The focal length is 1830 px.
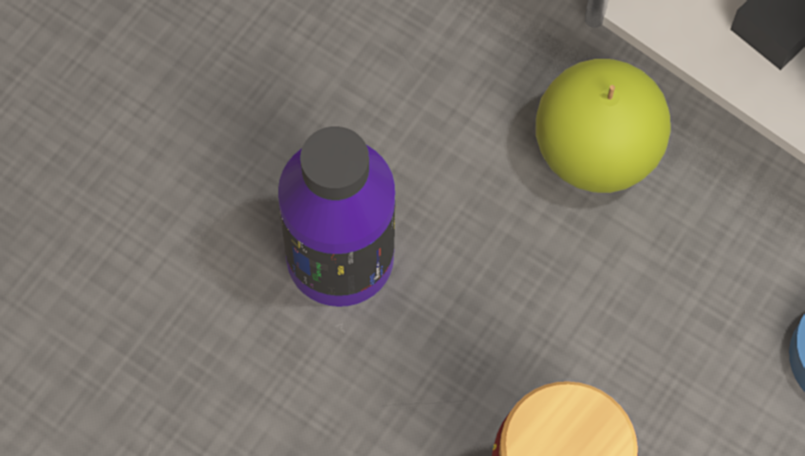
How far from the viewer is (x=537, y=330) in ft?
2.923

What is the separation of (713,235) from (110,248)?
299 millimetres

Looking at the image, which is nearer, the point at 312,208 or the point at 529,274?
the point at 312,208

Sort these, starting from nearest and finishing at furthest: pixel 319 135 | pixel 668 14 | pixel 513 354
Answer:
1. pixel 319 135
2. pixel 513 354
3. pixel 668 14

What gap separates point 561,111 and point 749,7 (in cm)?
12.6

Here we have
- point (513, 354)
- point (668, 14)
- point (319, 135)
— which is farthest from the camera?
point (668, 14)

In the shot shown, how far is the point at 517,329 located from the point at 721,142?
0.482 ft

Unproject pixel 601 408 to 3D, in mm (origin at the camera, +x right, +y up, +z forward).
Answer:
(84, -77, 777)

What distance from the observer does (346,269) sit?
2.788 ft

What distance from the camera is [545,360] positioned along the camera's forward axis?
885mm

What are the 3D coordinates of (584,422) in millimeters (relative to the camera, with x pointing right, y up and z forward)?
(77, -82, 774)

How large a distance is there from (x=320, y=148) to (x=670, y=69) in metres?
0.232

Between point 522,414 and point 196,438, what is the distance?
176mm

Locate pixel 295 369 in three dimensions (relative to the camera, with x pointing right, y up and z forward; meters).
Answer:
(-0.051, -0.068, 0.882)

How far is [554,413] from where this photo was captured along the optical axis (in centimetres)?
77.6

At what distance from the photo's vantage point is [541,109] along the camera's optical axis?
89.2 cm

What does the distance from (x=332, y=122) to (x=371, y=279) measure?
10.0cm

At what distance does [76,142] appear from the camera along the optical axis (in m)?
0.928

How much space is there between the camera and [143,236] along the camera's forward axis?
2.980 ft

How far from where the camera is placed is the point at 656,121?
878mm

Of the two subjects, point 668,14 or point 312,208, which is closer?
point 312,208

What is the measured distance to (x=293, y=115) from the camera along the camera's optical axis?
0.935 meters
